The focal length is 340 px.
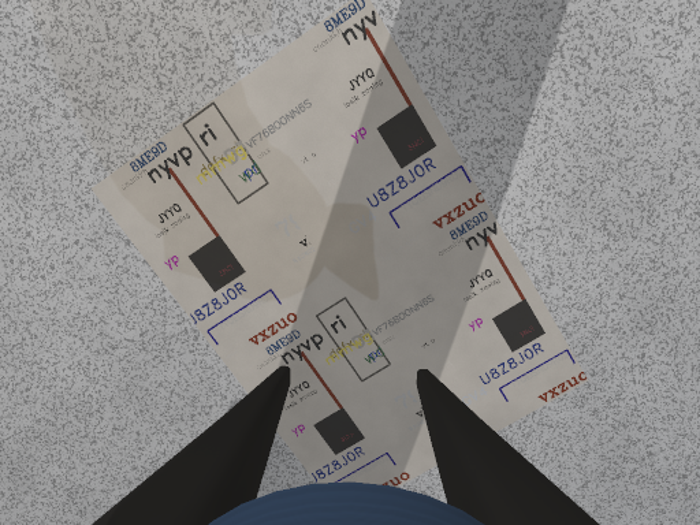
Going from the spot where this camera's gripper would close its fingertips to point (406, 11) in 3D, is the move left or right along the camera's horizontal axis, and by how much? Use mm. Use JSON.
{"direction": "right", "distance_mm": 32}

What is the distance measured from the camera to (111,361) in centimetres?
24.2

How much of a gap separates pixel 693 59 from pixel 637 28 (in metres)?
0.041

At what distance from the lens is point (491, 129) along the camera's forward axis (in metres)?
0.215

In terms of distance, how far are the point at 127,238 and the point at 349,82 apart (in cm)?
17.6

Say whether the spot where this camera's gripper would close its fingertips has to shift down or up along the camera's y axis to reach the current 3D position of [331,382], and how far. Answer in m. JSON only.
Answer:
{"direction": "down", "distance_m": 0.030}

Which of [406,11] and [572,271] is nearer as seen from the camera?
[406,11]

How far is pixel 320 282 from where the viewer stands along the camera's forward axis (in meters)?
0.232

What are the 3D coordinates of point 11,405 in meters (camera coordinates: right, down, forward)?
(-0.245, 0.104, 0.248)

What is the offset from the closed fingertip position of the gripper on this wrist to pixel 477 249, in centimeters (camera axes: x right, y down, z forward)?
(8.4, -6.5, 6.0)

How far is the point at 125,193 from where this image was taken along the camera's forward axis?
0.222m

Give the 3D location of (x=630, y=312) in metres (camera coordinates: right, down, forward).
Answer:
(0.194, 0.034, 0.236)

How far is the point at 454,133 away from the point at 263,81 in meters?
0.123

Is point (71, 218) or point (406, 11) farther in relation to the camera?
point (71, 218)

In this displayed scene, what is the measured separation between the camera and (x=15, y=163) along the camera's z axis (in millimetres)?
218

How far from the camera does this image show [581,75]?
21.0 cm

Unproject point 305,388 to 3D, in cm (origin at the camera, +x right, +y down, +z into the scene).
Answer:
(-3.2, 9.1, 24.5)

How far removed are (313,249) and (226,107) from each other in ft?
0.340

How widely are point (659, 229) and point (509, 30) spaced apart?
0.161m

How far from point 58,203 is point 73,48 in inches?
3.73

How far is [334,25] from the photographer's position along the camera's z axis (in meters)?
0.205

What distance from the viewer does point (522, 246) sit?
8.98 inches

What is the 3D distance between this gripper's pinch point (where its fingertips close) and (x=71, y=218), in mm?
211

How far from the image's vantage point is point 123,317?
0.236 meters
